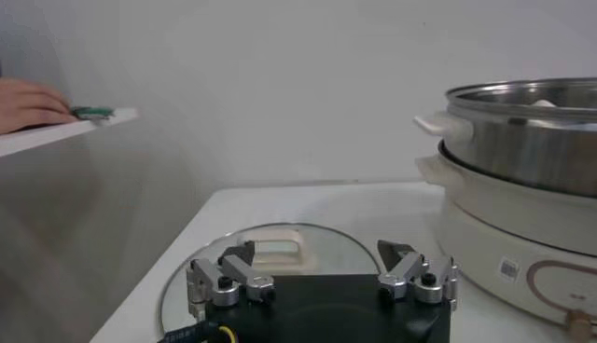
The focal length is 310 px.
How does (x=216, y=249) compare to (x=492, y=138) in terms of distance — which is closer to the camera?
(x=492, y=138)

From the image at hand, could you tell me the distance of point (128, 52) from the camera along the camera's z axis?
64.0 centimetres

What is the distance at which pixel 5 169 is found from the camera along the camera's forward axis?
75.8 cm

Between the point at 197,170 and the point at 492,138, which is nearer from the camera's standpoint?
the point at 492,138

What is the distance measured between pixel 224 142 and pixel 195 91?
0.405 feet

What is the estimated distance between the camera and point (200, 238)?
1.693ft

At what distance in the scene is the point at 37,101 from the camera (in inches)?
17.16

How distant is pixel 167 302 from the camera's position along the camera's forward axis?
37.2cm

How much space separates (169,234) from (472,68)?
0.80 m

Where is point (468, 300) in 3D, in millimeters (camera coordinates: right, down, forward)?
(188, 142, 342)

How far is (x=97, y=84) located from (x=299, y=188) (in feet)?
1.65

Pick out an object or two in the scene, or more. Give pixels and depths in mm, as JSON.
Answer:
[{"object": "cover", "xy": [281, 244], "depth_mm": 383}, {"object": "steamer", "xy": [522, 121], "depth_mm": 266}]

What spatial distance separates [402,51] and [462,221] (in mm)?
386

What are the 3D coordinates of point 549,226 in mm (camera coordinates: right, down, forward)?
(223, 47, 272)

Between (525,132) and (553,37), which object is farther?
(553,37)

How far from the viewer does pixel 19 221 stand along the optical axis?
0.81 meters

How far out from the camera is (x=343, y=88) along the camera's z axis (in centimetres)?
63.4

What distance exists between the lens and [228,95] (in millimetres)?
657
